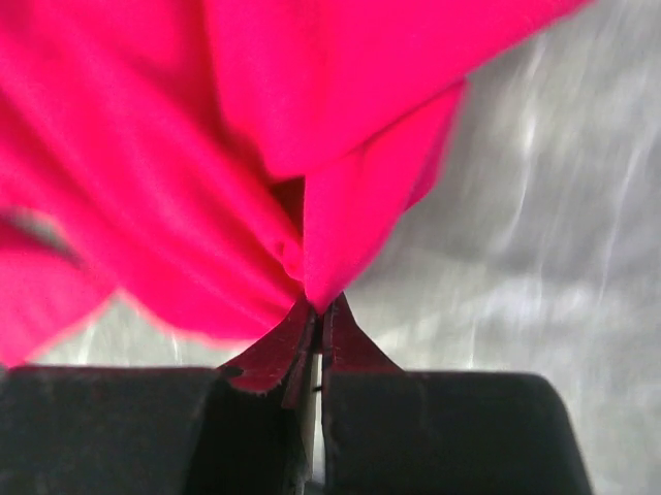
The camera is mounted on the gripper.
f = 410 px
Distance from the claw tips to the cloth seen at [208, 155] is estimated at 0.073 m.
